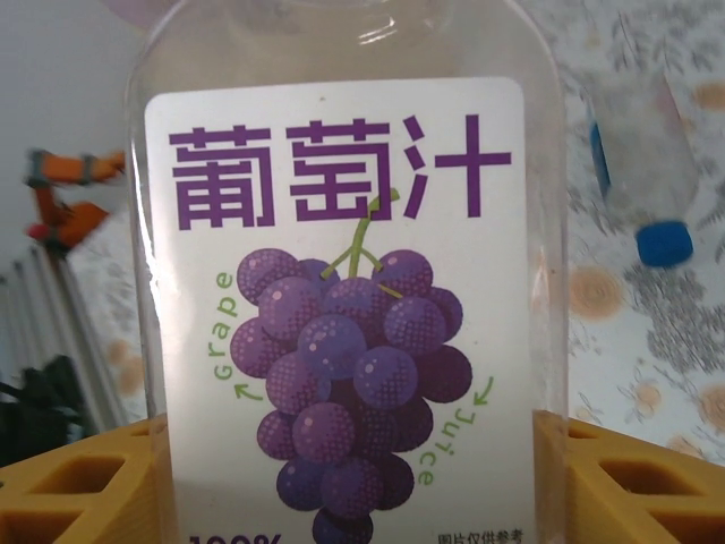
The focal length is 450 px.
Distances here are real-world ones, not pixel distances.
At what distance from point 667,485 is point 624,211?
0.293 m

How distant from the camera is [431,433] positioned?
0.061 metres

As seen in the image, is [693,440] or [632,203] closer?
[693,440]

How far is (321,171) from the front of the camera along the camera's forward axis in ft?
0.197

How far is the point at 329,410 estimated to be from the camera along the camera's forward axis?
2.40 inches

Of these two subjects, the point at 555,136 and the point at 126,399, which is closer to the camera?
the point at 555,136

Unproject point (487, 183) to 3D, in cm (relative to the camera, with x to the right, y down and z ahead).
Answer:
(1.7, -1.2, 6.1)

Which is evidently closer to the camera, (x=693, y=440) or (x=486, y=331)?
(x=486, y=331)

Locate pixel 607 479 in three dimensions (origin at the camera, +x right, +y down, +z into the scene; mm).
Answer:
(35, 30, 64)

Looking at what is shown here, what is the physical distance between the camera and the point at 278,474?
0.061m

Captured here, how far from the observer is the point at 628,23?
1.379ft

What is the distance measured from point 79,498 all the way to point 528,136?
0.079m

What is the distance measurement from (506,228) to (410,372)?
2.4 cm

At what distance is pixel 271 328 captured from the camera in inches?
2.41

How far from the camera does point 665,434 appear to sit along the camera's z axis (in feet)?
0.909

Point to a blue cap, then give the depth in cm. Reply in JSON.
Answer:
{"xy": [663, 241], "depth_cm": 29.0}

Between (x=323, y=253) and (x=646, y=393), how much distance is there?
0.310 meters

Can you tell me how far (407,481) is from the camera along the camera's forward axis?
0.201 ft
